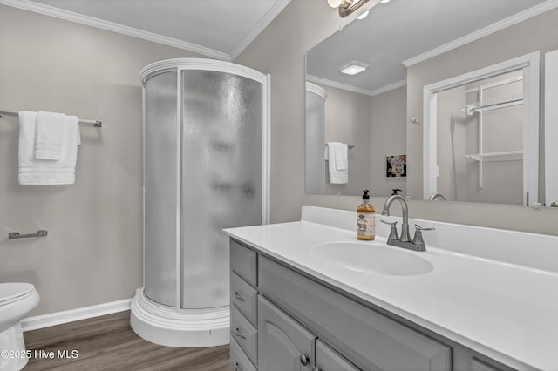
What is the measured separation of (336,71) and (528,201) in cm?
109

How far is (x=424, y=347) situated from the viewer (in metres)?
0.54

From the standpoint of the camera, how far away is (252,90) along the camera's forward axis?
7.00ft

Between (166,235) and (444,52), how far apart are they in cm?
193

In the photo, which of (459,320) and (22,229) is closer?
(459,320)

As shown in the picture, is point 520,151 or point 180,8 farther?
point 180,8

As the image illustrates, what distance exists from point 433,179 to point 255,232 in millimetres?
831

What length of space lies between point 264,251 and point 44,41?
2.44 metres

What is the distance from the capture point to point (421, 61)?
1189 mm

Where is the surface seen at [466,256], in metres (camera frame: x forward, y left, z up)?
(0.96, -0.64, -0.24)

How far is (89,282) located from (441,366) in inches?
103

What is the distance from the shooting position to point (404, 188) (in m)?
1.26

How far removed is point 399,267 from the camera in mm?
1038

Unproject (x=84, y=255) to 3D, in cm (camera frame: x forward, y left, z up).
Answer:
(227, 158, -57)

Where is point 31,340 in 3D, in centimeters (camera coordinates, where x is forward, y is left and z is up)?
(195, 172, -108)

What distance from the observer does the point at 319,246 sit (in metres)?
1.14

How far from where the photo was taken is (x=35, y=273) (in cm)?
211

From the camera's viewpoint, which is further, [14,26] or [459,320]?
[14,26]

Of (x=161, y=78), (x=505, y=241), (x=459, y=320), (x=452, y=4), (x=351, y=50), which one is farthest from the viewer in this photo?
(x=161, y=78)

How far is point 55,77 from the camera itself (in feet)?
7.11

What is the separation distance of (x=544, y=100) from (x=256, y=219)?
5.66ft

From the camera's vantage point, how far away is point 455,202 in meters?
1.08

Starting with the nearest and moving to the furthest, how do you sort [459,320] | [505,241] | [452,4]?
[459,320] < [505,241] < [452,4]
